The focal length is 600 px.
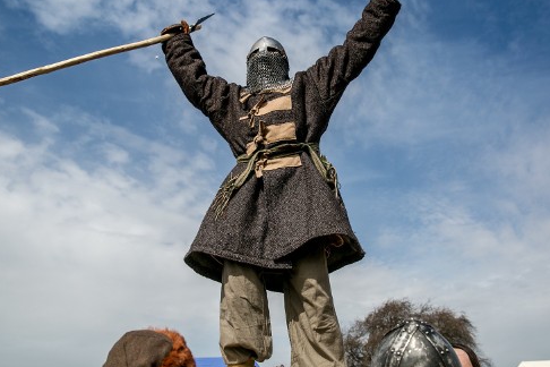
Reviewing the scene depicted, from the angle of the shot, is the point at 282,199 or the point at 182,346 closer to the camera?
the point at 182,346

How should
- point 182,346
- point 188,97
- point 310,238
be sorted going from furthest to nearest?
1. point 188,97
2. point 310,238
3. point 182,346

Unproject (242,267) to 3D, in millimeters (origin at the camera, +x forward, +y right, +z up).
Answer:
(3722, -199, -520)

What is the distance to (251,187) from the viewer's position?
3.90 meters

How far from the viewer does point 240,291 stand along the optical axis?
3657mm

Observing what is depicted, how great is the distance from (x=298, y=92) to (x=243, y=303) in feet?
4.78

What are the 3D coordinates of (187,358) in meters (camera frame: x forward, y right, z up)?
(2.30, -0.33, -0.66)

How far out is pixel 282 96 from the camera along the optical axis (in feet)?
13.4

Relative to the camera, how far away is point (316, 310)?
3.65m

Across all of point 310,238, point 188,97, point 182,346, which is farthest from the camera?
point 188,97

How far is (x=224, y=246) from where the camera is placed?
370 cm

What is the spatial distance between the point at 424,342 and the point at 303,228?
5.06ft

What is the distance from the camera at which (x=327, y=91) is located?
410 centimetres

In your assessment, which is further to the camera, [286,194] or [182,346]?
[286,194]

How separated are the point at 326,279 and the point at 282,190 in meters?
0.63

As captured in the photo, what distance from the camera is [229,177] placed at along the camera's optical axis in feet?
13.4

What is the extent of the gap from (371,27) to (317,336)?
2050 mm

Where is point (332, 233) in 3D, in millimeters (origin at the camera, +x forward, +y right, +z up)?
(3647, 347, -305)

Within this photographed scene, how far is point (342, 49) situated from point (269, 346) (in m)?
2.02

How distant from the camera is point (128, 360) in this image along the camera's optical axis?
2.18 metres

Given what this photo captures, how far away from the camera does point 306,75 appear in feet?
13.7

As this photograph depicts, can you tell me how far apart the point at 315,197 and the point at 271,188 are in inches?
11.8

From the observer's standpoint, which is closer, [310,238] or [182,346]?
[182,346]
